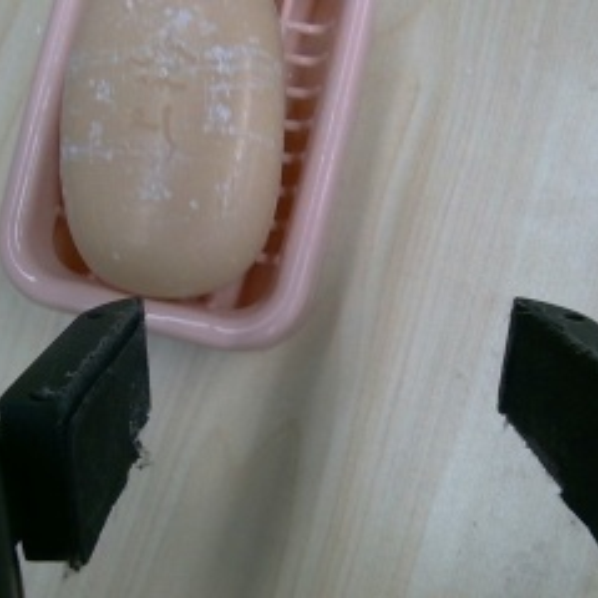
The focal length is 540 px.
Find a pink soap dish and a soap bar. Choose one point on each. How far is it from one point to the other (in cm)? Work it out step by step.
Pink soap dish: pixel (240, 317), depth ≈ 13.7 cm
Soap bar: pixel (175, 100), depth ≈ 12.7 cm
Difference across the image ≈ 5.3 cm
Depth difference = 13.7 - 12.7 = 1.0 cm
Distance = √(difference across the image² + depth difference²) = √(5.3² + 1.0²) = 5.4 cm
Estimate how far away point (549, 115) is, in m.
0.167
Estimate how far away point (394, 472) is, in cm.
16.5
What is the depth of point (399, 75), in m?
0.171
